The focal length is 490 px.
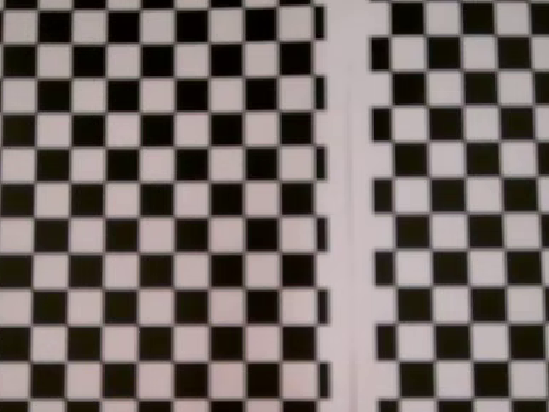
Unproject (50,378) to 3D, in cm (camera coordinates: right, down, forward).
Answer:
(-4.6, 3.5, 9.7)

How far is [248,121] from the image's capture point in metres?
0.103

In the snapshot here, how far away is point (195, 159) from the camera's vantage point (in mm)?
102

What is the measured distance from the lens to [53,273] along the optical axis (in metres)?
0.098

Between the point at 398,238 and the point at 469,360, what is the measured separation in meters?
0.028

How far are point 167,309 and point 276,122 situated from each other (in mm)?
45

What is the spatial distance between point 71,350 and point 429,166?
0.083 metres

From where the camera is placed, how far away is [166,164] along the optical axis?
0.101m

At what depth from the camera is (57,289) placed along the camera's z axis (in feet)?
0.322

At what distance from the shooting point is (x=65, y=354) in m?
0.097

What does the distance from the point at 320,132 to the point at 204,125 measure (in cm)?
2.4

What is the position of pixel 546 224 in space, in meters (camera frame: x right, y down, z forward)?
(0.056, 0.004, 0.105)

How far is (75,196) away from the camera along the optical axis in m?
0.100

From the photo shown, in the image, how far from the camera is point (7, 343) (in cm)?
9.7

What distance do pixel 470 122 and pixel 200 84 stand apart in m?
0.057

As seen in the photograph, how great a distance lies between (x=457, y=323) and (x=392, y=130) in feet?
0.137

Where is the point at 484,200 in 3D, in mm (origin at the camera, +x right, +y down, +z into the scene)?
(43, -1, 104)

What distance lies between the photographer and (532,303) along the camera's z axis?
103mm
